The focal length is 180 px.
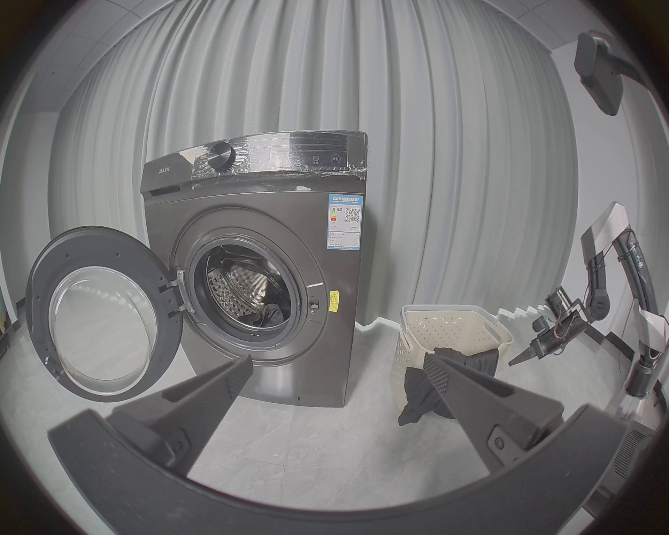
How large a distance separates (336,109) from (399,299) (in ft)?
3.571

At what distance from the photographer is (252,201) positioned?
34.1cm

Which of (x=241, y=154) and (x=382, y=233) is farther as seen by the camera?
(x=382, y=233)

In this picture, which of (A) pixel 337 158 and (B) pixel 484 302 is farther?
(B) pixel 484 302

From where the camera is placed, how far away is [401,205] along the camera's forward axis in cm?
90.5

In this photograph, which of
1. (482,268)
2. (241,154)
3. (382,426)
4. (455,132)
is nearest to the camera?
(241,154)

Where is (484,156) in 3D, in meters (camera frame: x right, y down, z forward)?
(0.859, -0.628, 0.735)

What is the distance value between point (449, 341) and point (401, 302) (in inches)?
15.49

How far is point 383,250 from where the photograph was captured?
94.3 centimetres

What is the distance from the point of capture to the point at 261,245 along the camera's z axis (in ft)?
1.243

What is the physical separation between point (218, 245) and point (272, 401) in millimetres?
593

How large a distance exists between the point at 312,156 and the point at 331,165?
42 mm

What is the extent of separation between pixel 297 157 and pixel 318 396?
69.4 cm

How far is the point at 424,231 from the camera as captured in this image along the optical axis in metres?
0.883

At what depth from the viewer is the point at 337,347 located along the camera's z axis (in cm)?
45.8

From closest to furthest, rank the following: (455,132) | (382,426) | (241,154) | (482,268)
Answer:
(241,154)
(382,426)
(455,132)
(482,268)

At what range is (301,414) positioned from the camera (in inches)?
21.31

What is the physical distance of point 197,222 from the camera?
36.3 centimetres

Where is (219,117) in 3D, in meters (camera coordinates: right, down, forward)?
(-0.603, -0.787, 0.675)

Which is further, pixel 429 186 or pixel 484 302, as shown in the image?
pixel 484 302

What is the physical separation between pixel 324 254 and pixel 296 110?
80.0cm

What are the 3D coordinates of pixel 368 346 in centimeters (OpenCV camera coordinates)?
(18.6, 43.0, 91.5)

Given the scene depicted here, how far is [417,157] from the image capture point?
78.5cm
